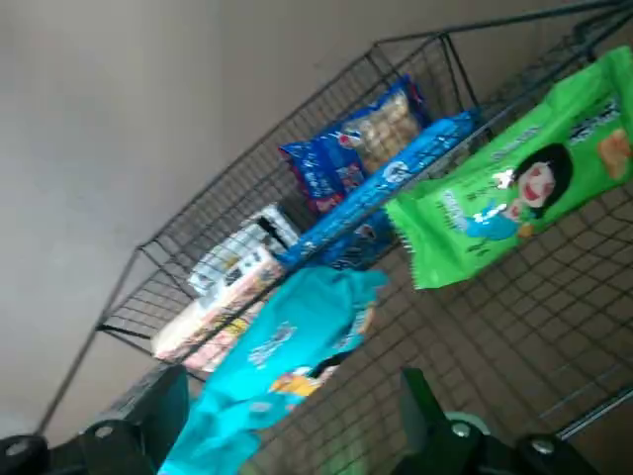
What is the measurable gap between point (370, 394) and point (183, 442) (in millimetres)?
454

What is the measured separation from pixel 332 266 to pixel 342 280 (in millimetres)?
203

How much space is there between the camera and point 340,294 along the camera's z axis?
0.169 meters

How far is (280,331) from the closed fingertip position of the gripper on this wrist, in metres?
0.027

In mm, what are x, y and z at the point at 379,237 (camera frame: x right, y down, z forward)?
(60, -2, 372)

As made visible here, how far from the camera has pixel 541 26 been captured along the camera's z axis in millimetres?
508

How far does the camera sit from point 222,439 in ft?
0.631

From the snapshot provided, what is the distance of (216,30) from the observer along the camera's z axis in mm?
501

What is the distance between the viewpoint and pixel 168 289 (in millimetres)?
577

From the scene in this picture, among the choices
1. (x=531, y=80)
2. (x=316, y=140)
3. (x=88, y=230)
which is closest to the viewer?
(x=531, y=80)

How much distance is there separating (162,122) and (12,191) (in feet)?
0.793

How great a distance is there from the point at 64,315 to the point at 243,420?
0.531 m

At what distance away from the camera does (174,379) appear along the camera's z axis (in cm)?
12.8

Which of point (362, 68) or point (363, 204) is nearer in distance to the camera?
point (363, 204)

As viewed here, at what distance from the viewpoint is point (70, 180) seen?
541mm

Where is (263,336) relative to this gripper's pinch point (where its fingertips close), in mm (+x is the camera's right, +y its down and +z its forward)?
(-17, -8, 26)

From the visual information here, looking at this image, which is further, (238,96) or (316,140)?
(238,96)

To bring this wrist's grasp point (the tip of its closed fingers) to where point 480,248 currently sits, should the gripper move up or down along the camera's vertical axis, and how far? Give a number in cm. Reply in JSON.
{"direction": "up", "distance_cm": 5.0}

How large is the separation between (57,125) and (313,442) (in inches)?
24.02

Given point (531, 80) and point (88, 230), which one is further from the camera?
point (88, 230)

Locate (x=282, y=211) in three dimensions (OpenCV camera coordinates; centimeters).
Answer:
(-5.0, -3.9, 53.6)

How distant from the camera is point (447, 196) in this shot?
169 mm

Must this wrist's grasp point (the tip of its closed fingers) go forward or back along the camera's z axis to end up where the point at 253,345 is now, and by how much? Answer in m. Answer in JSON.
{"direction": "forward", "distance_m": 0.026}

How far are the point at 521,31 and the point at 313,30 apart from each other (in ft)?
0.919

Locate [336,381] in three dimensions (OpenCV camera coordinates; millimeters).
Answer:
(30, 225, 606)

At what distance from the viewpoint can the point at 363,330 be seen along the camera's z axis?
0.191 metres

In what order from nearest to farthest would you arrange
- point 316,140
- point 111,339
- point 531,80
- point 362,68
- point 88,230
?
point 531,80
point 316,140
point 362,68
point 88,230
point 111,339
